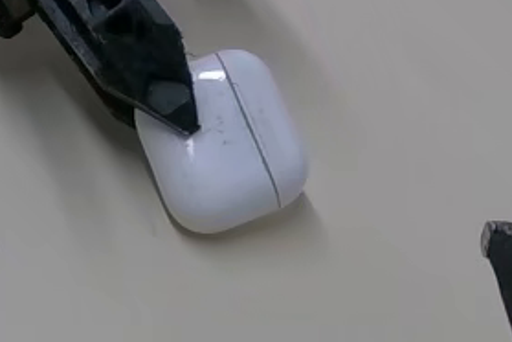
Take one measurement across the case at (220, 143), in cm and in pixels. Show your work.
True size ≈ 5.4 cm
Edge pixels: (189, 64), (252, 221)
Apparent size = √((252 - 189)² + (221 - 64)²) = 169 px
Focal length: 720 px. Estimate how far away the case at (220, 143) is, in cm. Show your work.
Depth = focal length × true size / apparent size = 720 × 5.4 / 169 = 23.0 cm
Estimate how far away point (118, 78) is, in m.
0.214
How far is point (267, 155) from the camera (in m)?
0.216
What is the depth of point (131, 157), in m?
0.238
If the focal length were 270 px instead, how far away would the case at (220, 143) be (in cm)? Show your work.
Depth = focal length × true size / apparent size = 270 × 5.4 / 169 = 8.6 cm
